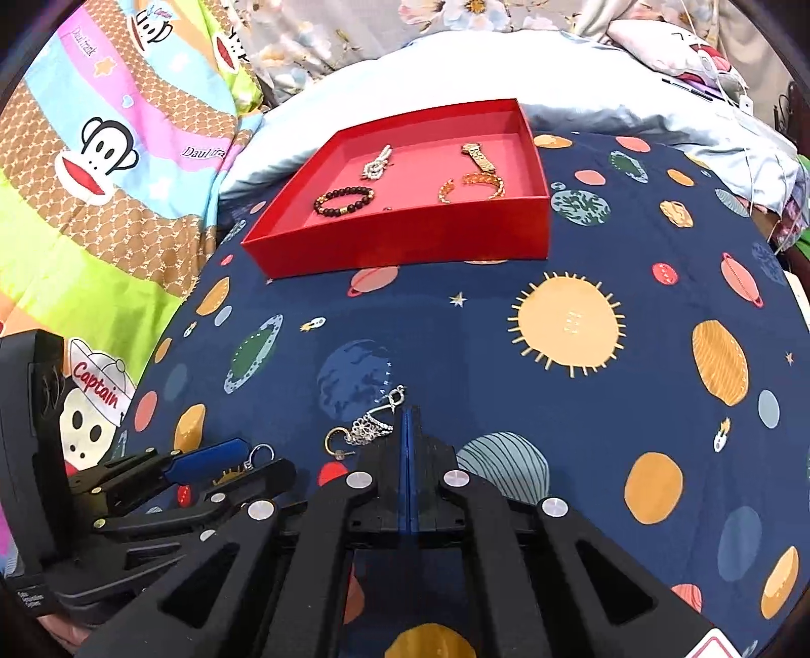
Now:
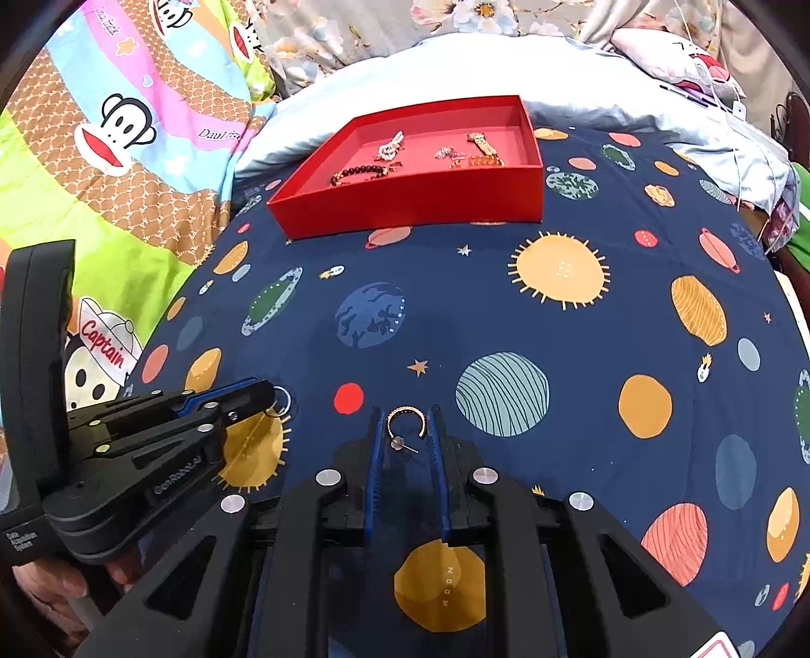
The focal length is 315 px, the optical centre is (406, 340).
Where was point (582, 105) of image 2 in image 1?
[586, 107]
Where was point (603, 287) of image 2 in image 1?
[617, 344]
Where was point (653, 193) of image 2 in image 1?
[670, 211]
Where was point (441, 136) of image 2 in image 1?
[433, 148]
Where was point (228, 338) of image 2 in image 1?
[211, 394]
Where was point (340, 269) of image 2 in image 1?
[322, 321]
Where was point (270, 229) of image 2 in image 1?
[251, 264]
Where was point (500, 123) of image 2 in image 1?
[497, 130]
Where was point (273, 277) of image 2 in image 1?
[253, 324]
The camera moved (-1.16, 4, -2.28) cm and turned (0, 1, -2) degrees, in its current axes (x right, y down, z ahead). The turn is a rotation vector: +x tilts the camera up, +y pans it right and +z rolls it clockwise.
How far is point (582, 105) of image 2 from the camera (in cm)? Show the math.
In image 1: (586, 107)
Lens distortion: too large to triangulate
Depth ≈ 29.9 cm
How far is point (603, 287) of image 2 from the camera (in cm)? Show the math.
In image 1: (617, 344)
Lens distortion: too large to triangulate
Depth ≈ 17.1 cm
